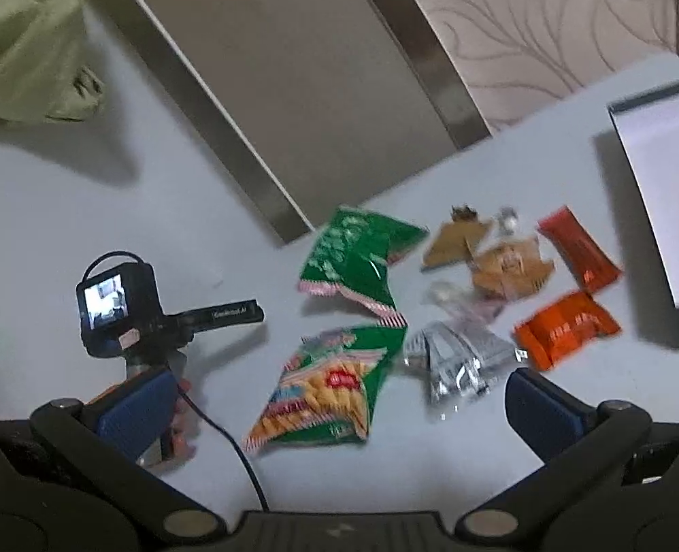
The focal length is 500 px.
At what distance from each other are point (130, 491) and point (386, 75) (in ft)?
2.325

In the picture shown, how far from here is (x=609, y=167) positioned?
452mm

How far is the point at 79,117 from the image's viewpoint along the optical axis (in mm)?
627

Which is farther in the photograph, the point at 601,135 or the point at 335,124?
the point at 335,124

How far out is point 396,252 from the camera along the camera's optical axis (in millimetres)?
534

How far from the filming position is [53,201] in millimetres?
697

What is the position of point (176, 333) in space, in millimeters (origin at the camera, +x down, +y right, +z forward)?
(55, -153, 463)

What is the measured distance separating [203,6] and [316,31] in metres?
0.171

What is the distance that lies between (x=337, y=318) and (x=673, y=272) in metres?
0.332

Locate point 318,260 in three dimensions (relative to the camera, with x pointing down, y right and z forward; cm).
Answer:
(-1.5, -2.1, 50.3)

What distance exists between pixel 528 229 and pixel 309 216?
45.2 cm

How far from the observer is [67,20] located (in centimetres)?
52.1

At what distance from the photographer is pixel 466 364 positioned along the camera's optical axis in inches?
14.70

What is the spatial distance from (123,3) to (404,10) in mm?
424

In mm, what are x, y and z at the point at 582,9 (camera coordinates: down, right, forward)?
(-401, 371, 635)

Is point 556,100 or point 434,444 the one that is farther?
point 556,100

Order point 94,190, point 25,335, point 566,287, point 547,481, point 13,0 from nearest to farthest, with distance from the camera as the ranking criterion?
point 547,481 → point 566,287 → point 13,0 → point 25,335 → point 94,190

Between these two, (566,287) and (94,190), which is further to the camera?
(94,190)

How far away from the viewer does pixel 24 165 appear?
2.161ft

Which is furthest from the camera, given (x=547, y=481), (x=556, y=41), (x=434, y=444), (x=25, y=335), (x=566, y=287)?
(x=556, y=41)

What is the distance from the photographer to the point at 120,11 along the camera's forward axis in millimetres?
656

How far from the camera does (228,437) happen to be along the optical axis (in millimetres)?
470

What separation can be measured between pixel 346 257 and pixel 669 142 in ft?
1.126
